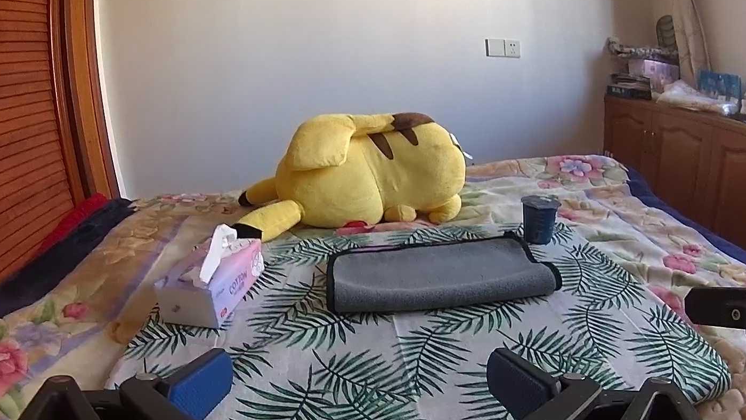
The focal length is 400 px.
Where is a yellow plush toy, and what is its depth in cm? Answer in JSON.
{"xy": [345, 168], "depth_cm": 73.5}
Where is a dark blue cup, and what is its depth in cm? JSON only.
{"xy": [537, 209], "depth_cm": 58.2}
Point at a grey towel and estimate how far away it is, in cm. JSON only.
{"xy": [457, 274], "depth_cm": 51.3}
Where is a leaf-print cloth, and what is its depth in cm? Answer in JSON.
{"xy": [324, 385], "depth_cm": 35.5}
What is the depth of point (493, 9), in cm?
148.2
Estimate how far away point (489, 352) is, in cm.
37.9
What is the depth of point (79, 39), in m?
1.26
